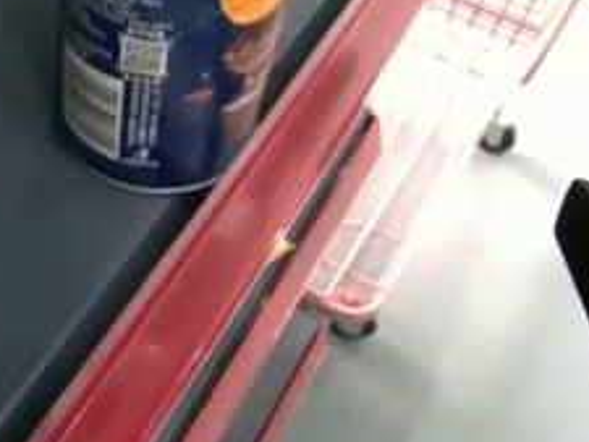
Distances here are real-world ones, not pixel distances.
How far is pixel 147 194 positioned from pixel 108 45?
0.172 feet

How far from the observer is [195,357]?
0.845 feet

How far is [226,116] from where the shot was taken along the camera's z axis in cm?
25.5

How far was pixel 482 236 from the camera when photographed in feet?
5.123

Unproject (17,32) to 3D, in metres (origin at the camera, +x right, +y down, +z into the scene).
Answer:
(-0.099, -0.067, 0.295)

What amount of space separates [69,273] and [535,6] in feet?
2.217

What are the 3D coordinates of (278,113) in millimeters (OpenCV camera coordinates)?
(-7, -36, 292)

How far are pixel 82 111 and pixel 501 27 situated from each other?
665 mm

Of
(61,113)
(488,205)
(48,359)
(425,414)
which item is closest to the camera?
(48,359)

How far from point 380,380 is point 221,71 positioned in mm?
1133

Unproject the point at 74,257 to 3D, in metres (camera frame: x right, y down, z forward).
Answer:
(-0.065, 0.011, 0.244)

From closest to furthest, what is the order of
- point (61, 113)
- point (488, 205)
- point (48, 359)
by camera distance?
point (48, 359) → point (61, 113) → point (488, 205)

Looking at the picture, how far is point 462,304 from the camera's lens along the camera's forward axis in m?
1.461

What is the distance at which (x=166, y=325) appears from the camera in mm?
245

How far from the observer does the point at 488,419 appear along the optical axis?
1.353 meters

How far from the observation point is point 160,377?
244 mm

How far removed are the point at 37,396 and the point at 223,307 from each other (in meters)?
0.071

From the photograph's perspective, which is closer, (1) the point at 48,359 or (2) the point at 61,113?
(1) the point at 48,359

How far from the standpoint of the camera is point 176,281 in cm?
24.9

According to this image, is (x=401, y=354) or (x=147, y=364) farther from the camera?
(x=401, y=354)

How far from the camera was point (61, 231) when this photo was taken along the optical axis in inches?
9.79

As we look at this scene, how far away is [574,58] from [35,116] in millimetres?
1761
